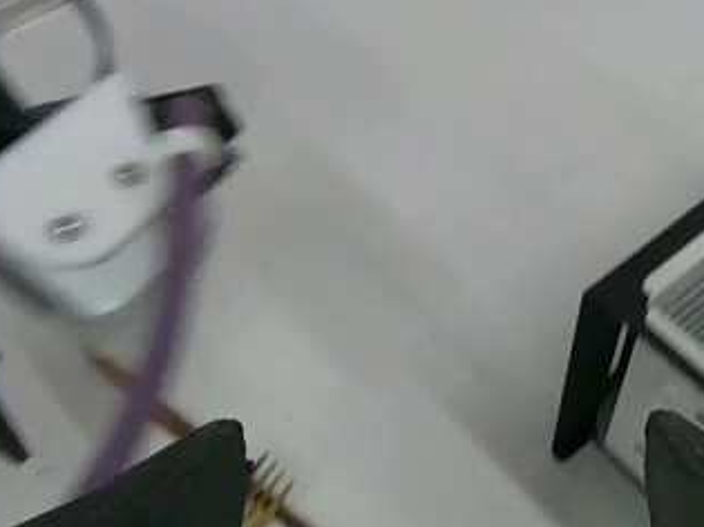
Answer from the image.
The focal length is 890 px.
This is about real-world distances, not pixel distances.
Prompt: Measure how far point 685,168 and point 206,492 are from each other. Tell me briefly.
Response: They're about 0.399 meters apart.

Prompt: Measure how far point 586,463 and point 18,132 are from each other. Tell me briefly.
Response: They're about 0.253 meters apart.

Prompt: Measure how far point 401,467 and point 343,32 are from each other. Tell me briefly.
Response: They're about 0.288 meters apart.

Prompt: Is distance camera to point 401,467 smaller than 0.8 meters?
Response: yep

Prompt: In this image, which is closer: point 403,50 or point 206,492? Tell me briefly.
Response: point 206,492

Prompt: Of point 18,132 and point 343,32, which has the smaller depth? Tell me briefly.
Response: That would be point 18,132.

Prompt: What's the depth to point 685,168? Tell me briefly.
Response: Around 0.463 meters.

